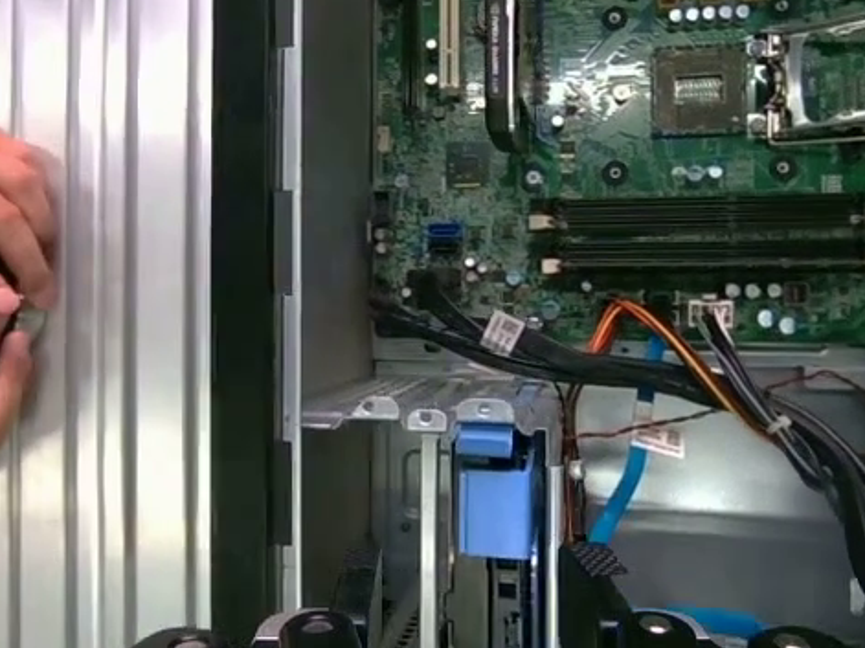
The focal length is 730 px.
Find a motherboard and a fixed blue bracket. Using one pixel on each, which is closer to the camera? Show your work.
Motherboard: pixel (638, 101), depth ~ 34.7 cm
Fixed blue bracket: pixel (494, 454), depth ~ 21.6 cm
Depths: 21.6 < 34.7
Closer to the camera: fixed blue bracket
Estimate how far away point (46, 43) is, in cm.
44.1
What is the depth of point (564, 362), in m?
0.288
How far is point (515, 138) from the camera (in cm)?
30.7
